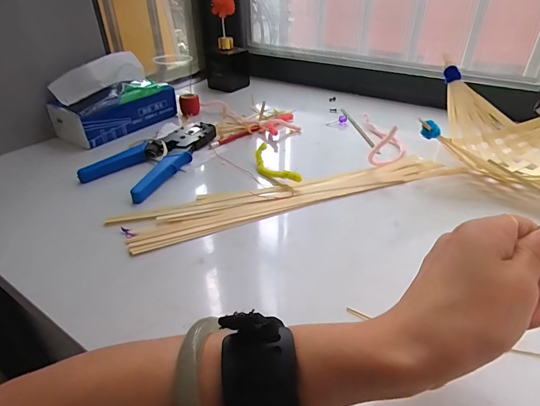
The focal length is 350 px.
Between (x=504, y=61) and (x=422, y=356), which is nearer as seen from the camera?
(x=422, y=356)

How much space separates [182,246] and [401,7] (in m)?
0.940

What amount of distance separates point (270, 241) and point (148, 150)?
3.064ft

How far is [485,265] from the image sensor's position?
165mm

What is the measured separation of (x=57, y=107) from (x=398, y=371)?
54.7 cm

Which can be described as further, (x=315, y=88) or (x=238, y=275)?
(x=238, y=275)

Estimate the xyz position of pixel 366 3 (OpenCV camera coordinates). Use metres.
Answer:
(0.208, -0.431, 0.756)

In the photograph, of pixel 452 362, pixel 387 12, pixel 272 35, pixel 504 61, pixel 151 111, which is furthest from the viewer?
pixel 272 35

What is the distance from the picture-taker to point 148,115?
1.901ft

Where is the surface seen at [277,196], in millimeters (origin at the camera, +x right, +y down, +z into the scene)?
(9, -7, 397)

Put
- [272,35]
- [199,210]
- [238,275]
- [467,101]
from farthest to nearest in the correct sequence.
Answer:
[238,275] → [272,35] → [467,101] → [199,210]

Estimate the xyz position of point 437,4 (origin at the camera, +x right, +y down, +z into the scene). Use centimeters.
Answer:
(33.2, -39.1, 69.1)

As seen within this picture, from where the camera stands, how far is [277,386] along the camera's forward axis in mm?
164

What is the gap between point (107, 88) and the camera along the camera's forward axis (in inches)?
21.08

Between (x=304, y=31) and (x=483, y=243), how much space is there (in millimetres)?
817

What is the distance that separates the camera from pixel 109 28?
73.3cm

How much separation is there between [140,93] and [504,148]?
21.50 inches

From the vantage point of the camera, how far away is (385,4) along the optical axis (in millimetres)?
739

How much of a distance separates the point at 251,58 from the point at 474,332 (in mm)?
709

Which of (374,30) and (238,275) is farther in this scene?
(238,275)

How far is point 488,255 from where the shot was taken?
0.168 m

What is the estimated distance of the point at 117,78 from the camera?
0.568 m

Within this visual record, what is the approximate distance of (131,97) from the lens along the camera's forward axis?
551 mm
